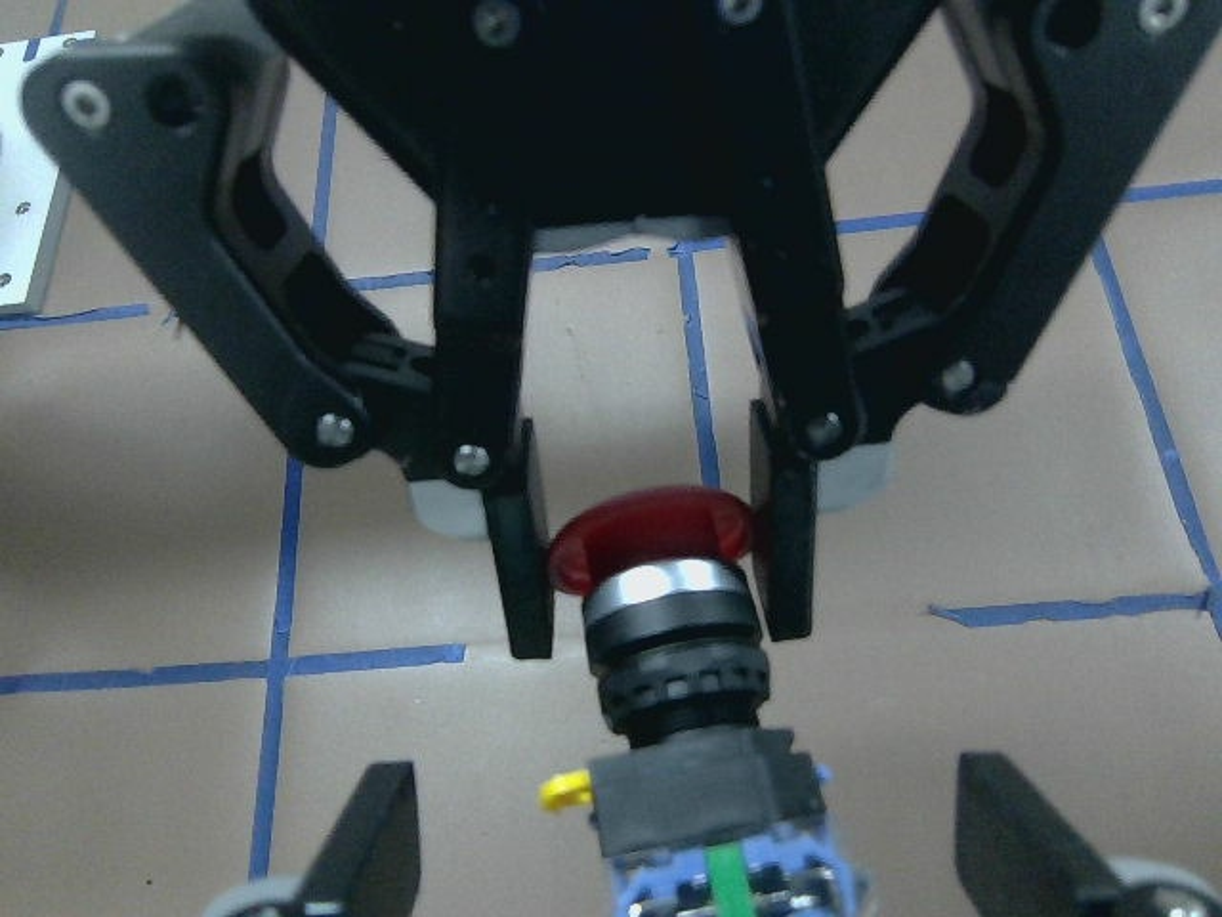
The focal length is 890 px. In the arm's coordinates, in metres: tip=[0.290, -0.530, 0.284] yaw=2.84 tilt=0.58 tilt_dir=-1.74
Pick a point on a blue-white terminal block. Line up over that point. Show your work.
Blue-white terminal block: at (716, 870)
Where the gripper would land: (680, 778)
Gap right in the image ≈ 0.006 m
Gap up in the image ≈ -0.016 m
Image right, in the arm's axes = (cos(yaw), sin(yaw)) = (cos(2.84), sin(2.84)) = (-0.955, 0.297)
Image up, in the arm's axes = (-sin(yaw), cos(yaw)) = (-0.297, -0.955)
Move = gap right × image right + gap up × image up = 0.006 × (-0.955, 0.297) + (-0.016) × (-0.297, -0.955) = (-0.001, 0.017) m
Goal = tip + move = (0.290, -0.530) + (-0.001, 0.017) = (0.289, -0.513) m
Length of the move = √((-0.001)² + 0.017²) = 0.017 m
Lined up already (within 0.02 m)? 0.017 < 0.02, so yes
